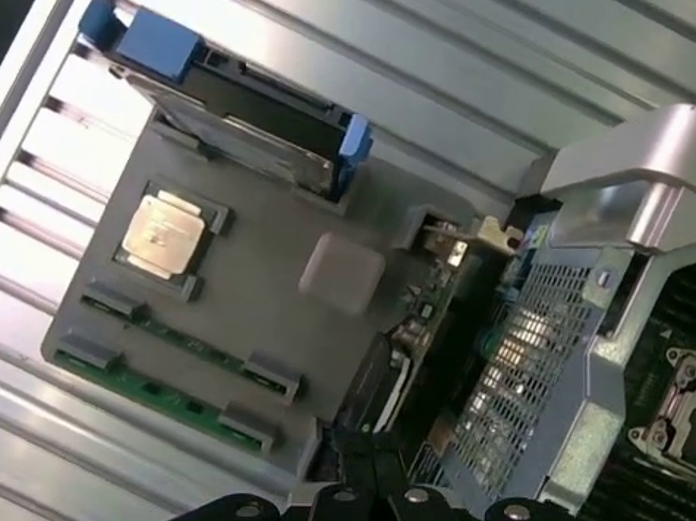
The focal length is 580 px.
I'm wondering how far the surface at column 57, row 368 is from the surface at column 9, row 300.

~2.1in

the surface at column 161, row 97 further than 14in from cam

No.

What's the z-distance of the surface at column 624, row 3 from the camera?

It's roughly 15.2in from the lens.

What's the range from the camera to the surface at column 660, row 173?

Somewhere near 8.7in.

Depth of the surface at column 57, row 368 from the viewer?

I'd estimate 14.7in.

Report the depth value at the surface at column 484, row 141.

Somewhere near 15.0in.

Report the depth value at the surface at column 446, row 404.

About 14.1in from the camera.

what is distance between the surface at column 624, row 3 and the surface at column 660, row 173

~9.0in

